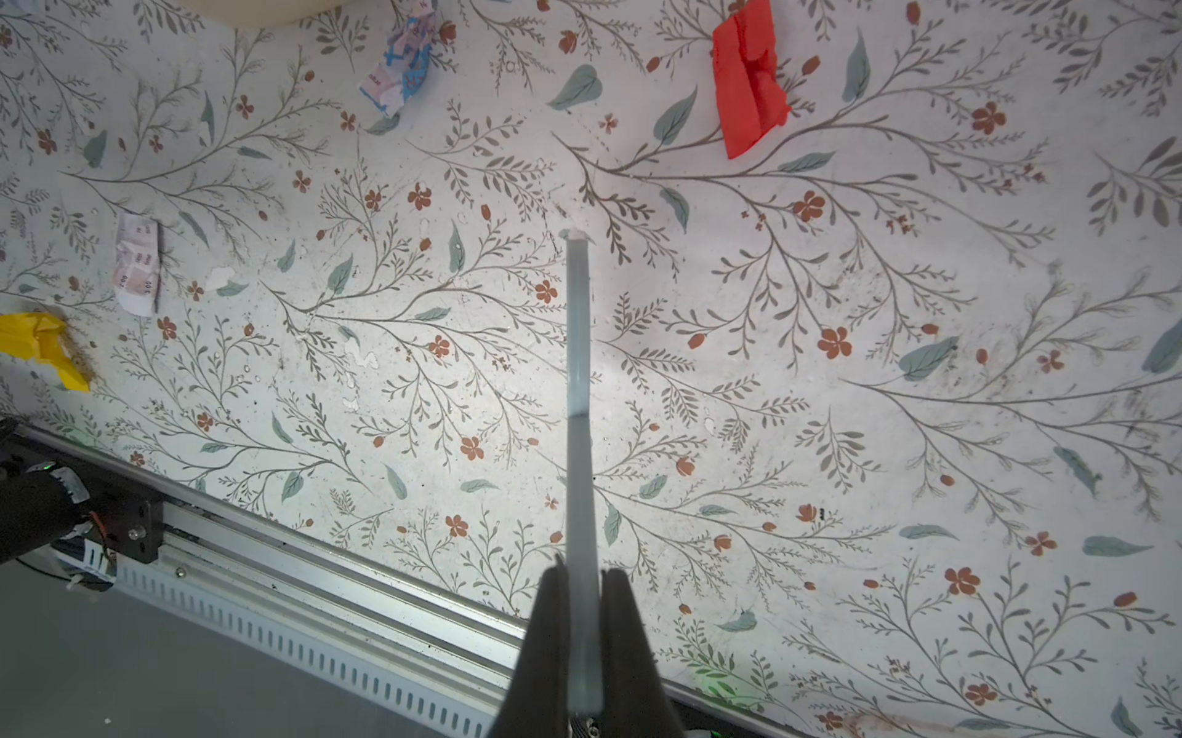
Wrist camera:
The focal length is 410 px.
> Measure the straight-line distance from the blue-white scrap @ x=398, y=69 to the pink-white scrap @ x=136, y=262. Tell me briefly.
The Euclidean distance from the blue-white scrap @ x=398, y=69 to the pink-white scrap @ x=136, y=262 measures 263 mm.
> Length of the pink-white scrap @ x=136, y=262? Tell me briefly.
The true length of the pink-white scrap @ x=136, y=262, not its pixel size, is 74 mm.
> How far is the blue-white scrap @ x=398, y=69 from me, looking through this camera? Tell me briefly.
From the viewpoint of this photo, the blue-white scrap @ x=398, y=69 is 258 mm away.
